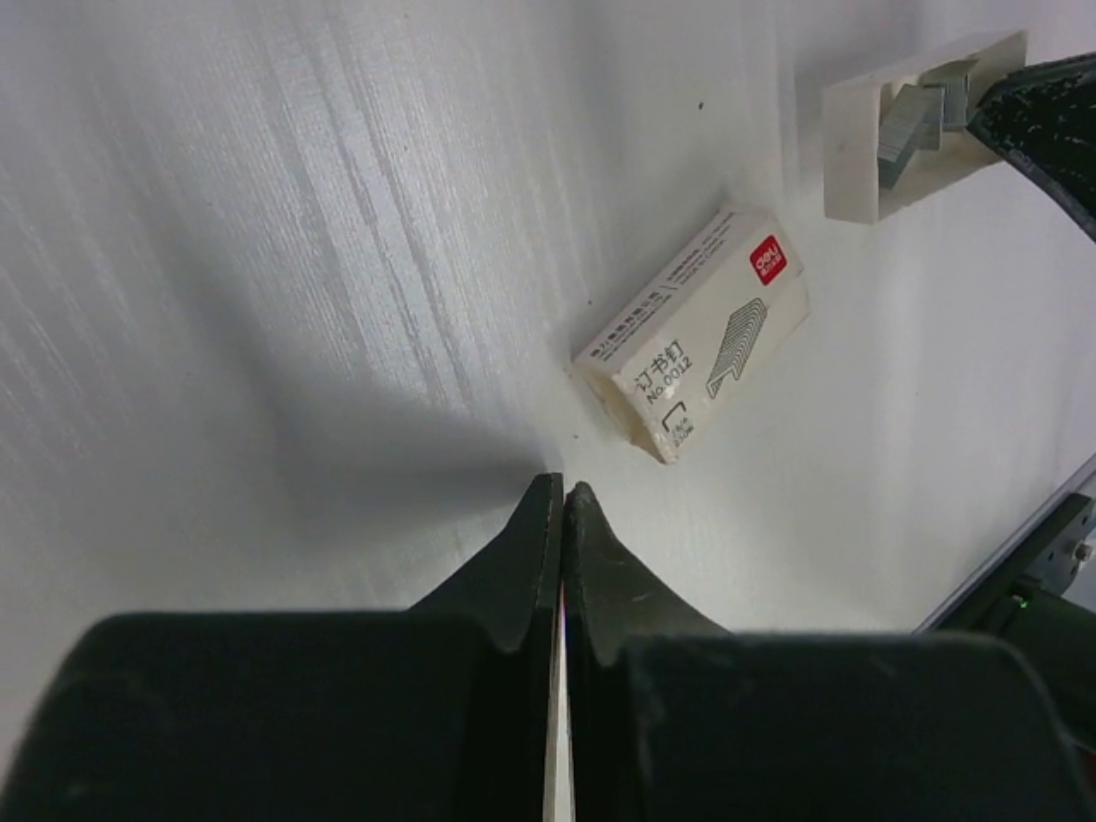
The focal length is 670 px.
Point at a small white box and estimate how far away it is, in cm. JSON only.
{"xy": [725, 303], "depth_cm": 14.4}
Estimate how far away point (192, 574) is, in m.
0.113
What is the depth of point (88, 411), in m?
0.096
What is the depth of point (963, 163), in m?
0.165
